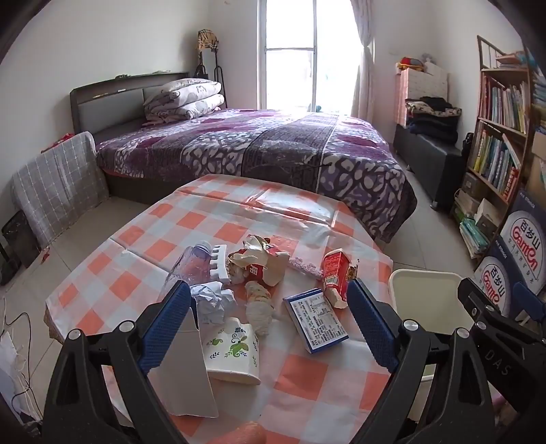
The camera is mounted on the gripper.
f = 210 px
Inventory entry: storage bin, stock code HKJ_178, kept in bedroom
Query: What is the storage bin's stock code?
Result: The storage bin's stock code is HKJ_178.
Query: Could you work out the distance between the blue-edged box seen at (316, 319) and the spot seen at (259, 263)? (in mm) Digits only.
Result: 116
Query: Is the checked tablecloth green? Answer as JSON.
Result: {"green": false, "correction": "the checked tablecloth is orange-pink and white"}
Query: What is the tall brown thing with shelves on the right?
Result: It is a bookcase filled with books.
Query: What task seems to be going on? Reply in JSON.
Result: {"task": "picking up items from a table, likely to clear them into a bin"}
